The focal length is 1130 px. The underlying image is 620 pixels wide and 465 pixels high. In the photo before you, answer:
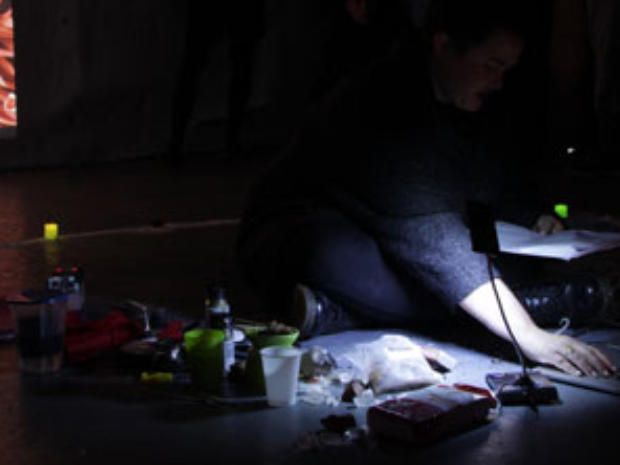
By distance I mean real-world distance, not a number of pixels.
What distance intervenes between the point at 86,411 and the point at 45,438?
0.17 metres

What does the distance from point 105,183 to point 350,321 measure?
3.37m

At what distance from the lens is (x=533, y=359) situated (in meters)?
2.51

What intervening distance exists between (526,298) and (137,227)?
2011mm

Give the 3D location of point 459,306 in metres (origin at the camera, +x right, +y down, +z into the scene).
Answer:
(0.33, 0.16, 2.55)

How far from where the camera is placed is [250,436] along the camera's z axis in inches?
83.9

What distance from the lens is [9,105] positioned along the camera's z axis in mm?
6463

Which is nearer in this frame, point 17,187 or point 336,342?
point 336,342

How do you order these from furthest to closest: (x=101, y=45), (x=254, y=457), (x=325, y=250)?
(x=101, y=45), (x=325, y=250), (x=254, y=457)

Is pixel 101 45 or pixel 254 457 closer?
pixel 254 457

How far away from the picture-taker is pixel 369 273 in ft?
9.01

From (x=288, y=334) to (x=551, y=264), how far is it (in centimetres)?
79

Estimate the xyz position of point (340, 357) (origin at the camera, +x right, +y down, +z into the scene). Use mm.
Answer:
(67, 281, 2595)

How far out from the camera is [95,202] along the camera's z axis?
5.23 meters

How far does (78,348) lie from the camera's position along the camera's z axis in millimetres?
2622

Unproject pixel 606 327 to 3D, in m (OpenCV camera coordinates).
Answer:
(0.75, 0.24, 2.94)

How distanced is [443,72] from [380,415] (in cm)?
82

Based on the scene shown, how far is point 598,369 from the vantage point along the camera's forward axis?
2.38 meters

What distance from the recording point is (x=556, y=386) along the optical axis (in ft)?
7.96

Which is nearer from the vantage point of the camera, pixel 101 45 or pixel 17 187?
pixel 17 187

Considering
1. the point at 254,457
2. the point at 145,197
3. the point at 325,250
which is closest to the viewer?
the point at 254,457

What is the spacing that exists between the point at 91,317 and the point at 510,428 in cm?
116

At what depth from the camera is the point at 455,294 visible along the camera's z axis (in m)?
2.47
